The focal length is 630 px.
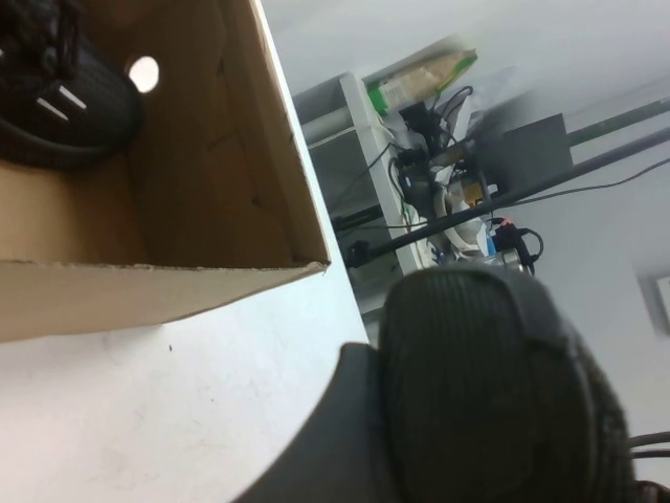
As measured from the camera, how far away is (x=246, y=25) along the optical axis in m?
0.376

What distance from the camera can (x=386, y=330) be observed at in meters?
0.102

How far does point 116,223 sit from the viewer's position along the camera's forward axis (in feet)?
1.318

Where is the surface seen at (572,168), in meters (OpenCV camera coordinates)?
(0.350, -0.142, 0.930)

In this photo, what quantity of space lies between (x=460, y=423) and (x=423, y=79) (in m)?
1.308

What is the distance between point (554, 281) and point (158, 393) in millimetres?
2213

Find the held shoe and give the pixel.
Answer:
[492, 389]

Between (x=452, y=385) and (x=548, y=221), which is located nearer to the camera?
(x=452, y=385)

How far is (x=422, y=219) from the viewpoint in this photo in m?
1.337

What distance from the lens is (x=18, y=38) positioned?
275 millimetres

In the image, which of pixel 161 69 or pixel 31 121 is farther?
pixel 161 69

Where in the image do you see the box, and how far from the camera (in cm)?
[210,157], 38.8 cm

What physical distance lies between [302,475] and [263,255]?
1.022 feet

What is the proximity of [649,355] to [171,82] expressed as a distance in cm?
232.6

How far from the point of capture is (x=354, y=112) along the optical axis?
127.8 centimetres

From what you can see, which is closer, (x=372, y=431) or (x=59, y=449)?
(x=372, y=431)

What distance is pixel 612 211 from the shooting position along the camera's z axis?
229.5cm

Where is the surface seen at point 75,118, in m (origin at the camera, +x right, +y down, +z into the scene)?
(-0.134, -0.077, 0.337)

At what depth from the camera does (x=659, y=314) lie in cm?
228.1
